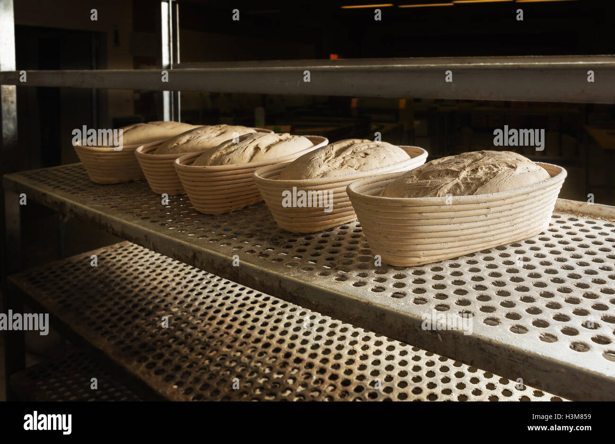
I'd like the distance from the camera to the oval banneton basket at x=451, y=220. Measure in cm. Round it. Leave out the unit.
83
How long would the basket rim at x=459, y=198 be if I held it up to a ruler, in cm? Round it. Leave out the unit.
25
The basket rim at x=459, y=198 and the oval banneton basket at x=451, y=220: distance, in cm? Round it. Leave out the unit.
3
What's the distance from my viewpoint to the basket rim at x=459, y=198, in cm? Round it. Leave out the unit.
81
